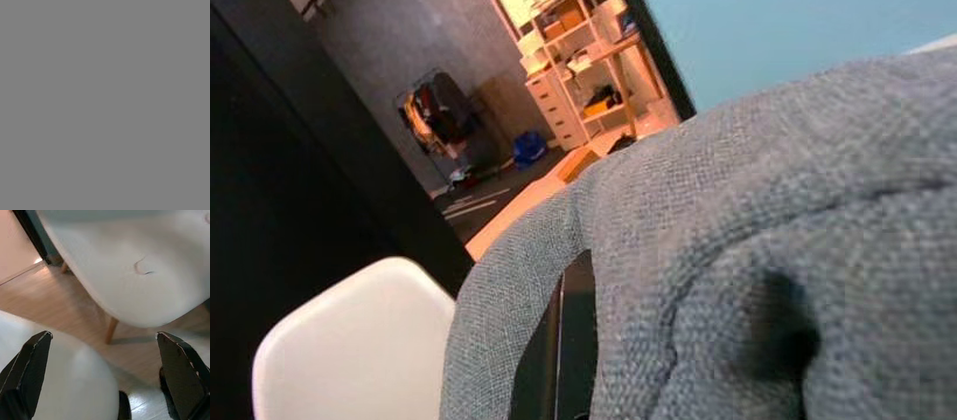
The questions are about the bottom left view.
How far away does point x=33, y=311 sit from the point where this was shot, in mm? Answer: 785 millimetres.
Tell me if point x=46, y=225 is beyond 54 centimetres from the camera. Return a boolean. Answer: False
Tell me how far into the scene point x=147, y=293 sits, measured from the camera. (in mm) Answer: 339 millimetres.
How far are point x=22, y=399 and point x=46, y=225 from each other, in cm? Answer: 37.2 centimetres.
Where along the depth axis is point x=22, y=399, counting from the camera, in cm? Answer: 6.8 centimetres.
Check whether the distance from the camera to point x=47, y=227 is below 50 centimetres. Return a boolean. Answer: True
